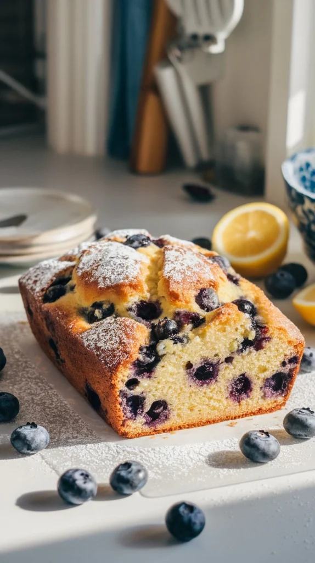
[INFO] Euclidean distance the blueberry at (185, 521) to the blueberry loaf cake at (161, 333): 11.6 centimetres
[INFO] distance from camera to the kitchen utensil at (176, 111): 100.4 centimetres
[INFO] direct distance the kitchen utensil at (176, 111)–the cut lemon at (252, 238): 23.4 centimetres
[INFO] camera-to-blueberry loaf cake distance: 61.3 centimetres
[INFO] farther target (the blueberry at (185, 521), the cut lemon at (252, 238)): The cut lemon
